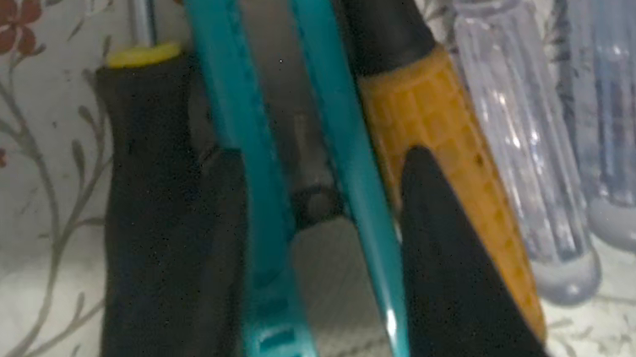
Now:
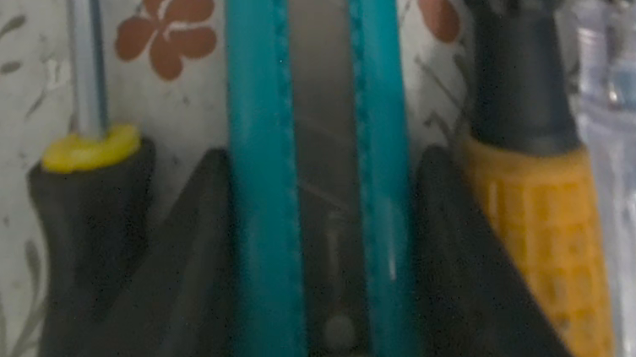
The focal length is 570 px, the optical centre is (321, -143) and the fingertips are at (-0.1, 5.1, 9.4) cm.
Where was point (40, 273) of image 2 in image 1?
[86, 161]
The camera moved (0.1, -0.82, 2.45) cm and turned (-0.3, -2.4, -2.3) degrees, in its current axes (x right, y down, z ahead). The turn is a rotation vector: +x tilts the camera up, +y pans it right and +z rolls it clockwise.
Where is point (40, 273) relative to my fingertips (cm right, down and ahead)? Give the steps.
Match in image 1: (86, 161)
Lens distortion: small
Without the rotation = (86, 161) rotated by (0.3, 2.4, 2.3) degrees = (102, 143)
Shift in y = 143 - 273 = -130 px
Pixels from centre = 143 - (-143) = 286 px
Depth = (focal length * move down - pixels from centre * move ahead) / shift = (570 * (-0.82) - 286 * 2.45) / (-130) = (-467.4 - 700.7) / (-130) = -1168.1 / (-130) = 9.0 cm
Right of the camera: about -4.5 cm
Down from the camera: about 6.2 cm
From the fingertips = (right, down, depth) - fingertips = (-4.5, 6.2, 9.0) - (-0.1, 5.1, 9.4) = (-4.4, 1.1, -0.4) cm
Between the fingers? maybe
